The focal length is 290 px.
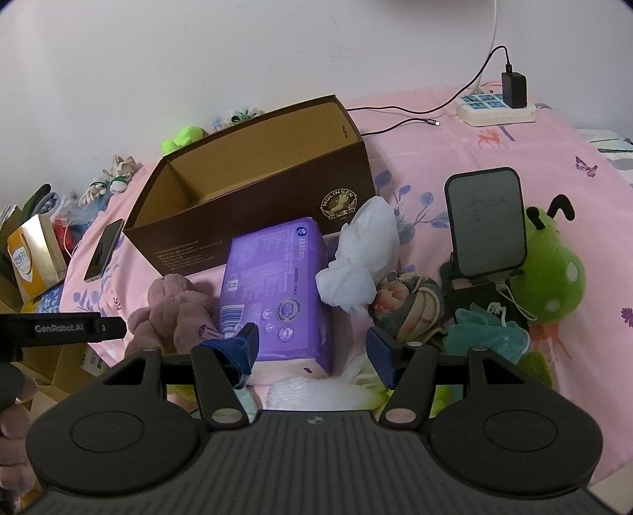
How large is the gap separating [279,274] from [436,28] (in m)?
0.67

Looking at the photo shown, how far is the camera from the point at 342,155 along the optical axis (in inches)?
11.54

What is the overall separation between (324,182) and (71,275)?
66.7cm

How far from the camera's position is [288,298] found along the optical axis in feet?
0.80

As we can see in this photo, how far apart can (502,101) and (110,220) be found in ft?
3.12

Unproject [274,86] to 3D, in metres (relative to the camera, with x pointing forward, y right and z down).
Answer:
(0.628, -0.100, -0.416)

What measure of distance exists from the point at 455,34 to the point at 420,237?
576mm

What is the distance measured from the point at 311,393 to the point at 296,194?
20.6cm

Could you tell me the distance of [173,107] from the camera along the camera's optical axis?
0.65 m

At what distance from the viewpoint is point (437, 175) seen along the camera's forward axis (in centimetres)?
39.5

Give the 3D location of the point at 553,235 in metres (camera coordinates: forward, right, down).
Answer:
(0.192, 0.204, -0.019)

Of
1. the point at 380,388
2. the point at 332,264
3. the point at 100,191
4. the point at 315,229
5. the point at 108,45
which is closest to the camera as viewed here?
the point at 380,388

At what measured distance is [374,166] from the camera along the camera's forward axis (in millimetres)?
454

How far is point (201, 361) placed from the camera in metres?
0.08

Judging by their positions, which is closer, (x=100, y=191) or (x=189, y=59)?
(x=189, y=59)

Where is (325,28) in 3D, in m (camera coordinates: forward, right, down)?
(0.515, 0.023, -0.515)

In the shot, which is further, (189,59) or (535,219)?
(189,59)

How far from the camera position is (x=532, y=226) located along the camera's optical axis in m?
0.21

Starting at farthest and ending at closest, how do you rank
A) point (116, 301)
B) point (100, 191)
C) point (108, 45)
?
point (100, 191) → point (108, 45) → point (116, 301)

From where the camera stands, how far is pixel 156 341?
0.24 metres

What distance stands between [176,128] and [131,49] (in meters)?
0.28

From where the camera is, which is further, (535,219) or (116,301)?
(116,301)

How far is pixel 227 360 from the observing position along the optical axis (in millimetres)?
90
